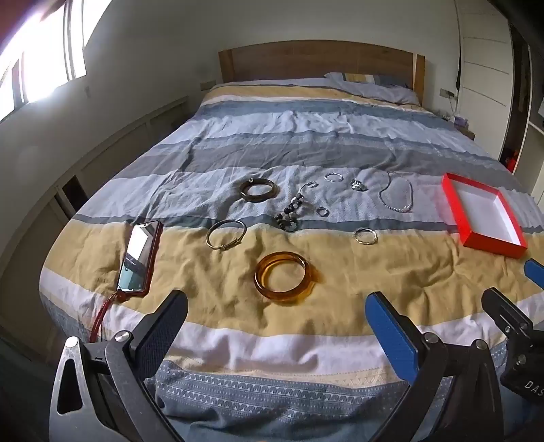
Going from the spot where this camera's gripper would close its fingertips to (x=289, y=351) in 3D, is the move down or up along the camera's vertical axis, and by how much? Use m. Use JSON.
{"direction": "down", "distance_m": 0.094}

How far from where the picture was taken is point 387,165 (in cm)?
47.0

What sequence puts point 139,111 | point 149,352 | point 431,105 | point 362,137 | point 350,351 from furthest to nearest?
point 431,105 → point 139,111 → point 362,137 → point 350,351 → point 149,352

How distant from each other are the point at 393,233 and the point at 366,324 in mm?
170

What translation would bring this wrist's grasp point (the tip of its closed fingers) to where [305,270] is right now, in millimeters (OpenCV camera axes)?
(38, 15, 137)

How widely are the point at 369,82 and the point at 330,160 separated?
56.73 inches

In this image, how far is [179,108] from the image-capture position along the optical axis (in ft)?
5.366

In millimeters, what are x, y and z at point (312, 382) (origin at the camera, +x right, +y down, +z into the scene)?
(38, 156, 174)

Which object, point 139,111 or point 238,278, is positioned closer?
point 238,278

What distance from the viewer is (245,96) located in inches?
47.02

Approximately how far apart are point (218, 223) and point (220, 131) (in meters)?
0.556

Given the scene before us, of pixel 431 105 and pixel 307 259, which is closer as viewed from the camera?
pixel 307 259

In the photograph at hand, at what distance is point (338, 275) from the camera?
0.266 meters

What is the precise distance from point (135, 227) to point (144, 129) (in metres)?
1.402

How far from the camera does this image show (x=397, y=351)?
67mm

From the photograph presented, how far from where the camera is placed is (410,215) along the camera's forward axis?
1.105 feet

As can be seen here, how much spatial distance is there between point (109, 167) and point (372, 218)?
4.896 feet

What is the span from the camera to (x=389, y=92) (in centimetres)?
116.5

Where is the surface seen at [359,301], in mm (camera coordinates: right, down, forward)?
(100, 83, 227)

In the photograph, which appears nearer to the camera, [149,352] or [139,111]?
[149,352]

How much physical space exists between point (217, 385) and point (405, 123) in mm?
1124

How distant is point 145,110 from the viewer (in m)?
1.218

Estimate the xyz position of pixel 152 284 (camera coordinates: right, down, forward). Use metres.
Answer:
(-0.204, 0.086, 0.295)

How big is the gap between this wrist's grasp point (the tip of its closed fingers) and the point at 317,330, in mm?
121

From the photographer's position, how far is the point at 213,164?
53.0 centimetres

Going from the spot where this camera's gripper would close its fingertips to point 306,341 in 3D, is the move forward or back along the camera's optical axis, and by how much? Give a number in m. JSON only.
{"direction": "forward", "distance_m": 0.076}

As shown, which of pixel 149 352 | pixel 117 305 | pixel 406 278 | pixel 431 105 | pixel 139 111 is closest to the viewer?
pixel 149 352
